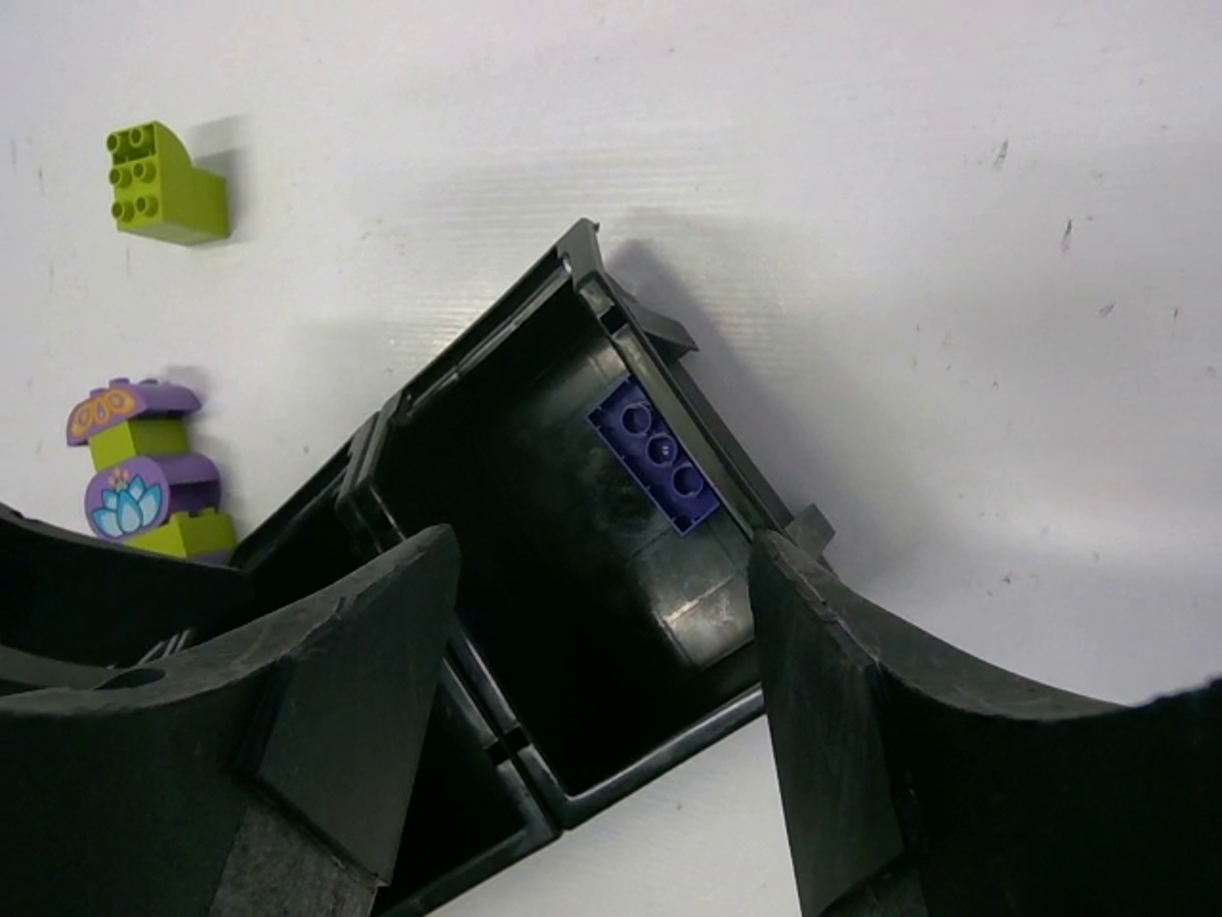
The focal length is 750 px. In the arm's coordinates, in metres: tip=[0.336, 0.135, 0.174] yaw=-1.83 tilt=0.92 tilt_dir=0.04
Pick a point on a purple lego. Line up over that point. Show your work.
Purple lego: at (655, 455)
Where the gripper would land: (711, 512)
Gap right in the picture ≈ -0.040 m
Gap up in the picture ≈ 0.016 m
Picture right, in the arm's axes = (cos(yaw), sin(yaw)) = (cos(-1.83), sin(-1.83)) = (-0.256, -0.967)
Picture up, in the arm's axes = (-sin(yaw), cos(yaw)) = (0.967, -0.256)
Move = gap right × picture right + gap up × picture up = -0.040 × (-0.256, -0.967) + 0.016 × (0.967, -0.256) = (0.026, 0.035) m
New position = tip + move = (0.336, 0.135) + (0.026, 0.035) = (0.362, 0.170) m
Distance to move = √(0.026² + 0.035²) = 0.044 m
Lined up to begin with (within 0.02 m)? 0.044 ≥ 0.02, so no
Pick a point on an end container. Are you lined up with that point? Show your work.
End container: at (631, 335)
Where the gripper would land: (711, 512)
Gap right in the picture ≈ -0.024 m
Gap up in the picture ≈ 0.054 m
Picture right, in the arm's axes = (cos(yaw), sin(yaw)) = (cos(-1.83), sin(-1.83)) = (-0.256, -0.967)
Picture up, in the arm's axes = (-sin(yaw), cos(yaw)) = (0.967, -0.256)
Move = gap right × picture right + gap up × picture up = -0.024 × (-0.256, -0.967) + 0.054 × (0.967, -0.256) = (0.058, 0.009) m
New position = tip + move = (0.336, 0.135) + (0.058, 0.009) = (0.394, 0.144) m
Distance to move = √(0.058² + 0.009²) = 0.059 m
Lined up (within 0.02 m)? 0.059 ≥ 0.02, so no
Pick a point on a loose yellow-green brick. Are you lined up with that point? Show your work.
Loose yellow-green brick: at (161, 184)
Where the gripper would land: (711, 512)
Gap right in the picture ≈ -0.276 m
Gap up in the picture ≈ 0.144 m
Picture right, in the arm's axes = (cos(yaw), sin(yaw)) = (cos(-1.83), sin(-1.83)) = (-0.256, -0.967)
Picture up, in the arm's axes = (-sin(yaw), cos(yaw)) = (0.967, -0.256)
Move = gap right × picture right + gap up × picture up = -0.276 × (-0.256, -0.967) + 0.144 × (0.967, -0.256) = (0.210, 0.230) m
New position = tip + move = (0.336, 0.135) + (0.210, 0.230) = (0.546, 0.365) m
Distance to move = √(0.210² + 0.230²) = 0.311 m
Lined up (within 0.02 m)? 0.311 ≥ 0.02, so no
